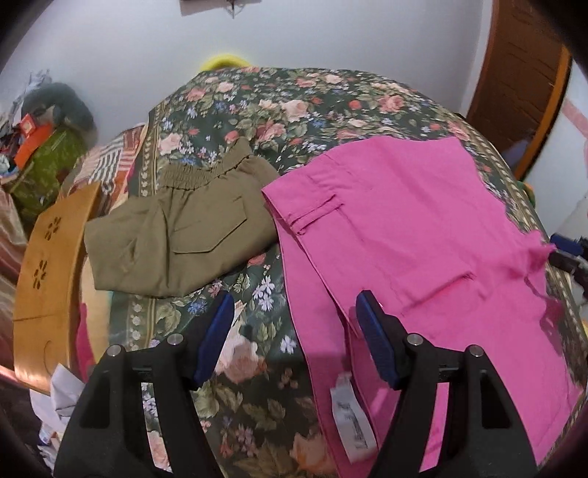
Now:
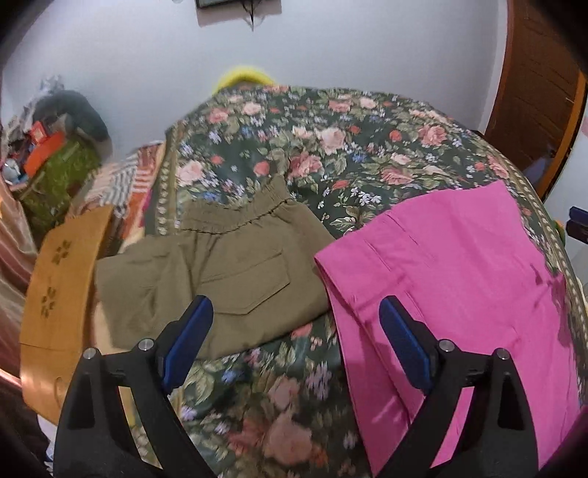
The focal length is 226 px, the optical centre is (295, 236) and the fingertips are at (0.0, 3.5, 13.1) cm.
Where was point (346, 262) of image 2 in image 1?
[287, 191]
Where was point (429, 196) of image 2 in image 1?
[368, 140]
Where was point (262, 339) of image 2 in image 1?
[221, 269]
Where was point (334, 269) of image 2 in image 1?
[276, 197]
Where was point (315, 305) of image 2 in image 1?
[265, 232]
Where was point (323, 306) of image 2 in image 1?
[273, 233]
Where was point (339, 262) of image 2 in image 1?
[281, 191]
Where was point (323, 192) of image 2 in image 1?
[281, 149]
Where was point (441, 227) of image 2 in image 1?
[376, 163]
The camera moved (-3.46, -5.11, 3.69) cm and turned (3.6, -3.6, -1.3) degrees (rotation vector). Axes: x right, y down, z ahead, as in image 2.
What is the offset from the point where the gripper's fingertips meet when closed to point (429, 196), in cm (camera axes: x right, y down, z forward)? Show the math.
Same point in image 1: (368, 140)
Lens distortion: too large to triangulate
Estimated depth ~ 19.1 cm
Right of the camera ~ 13.1 cm
Down from the camera ~ -4.0 cm
Offset = (right, down, depth) - fingertips = (13.1, -4.0, 19.1) - (0.0, 3.5, 13.1) = (13.1, -7.5, 6.0) cm
If I closed now, would that point be between the fingertips? no
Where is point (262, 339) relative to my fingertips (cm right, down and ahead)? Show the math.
Same point in image 1: (221, 269)
Lens distortion: too large to triangulate
Estimated depth ~ 21.2 cm
Right of the camera ~ -3.3 cm
Down from the camera ~ 10.5 cm
Offset = (right, down, depth) - fingertips = (-3.3, 10.5, 21.2) - (0.0, 3.5, 13.1) = (-3.3, 7.0, 8.1) cm
If I closed now, would that point be between the fingertips? no
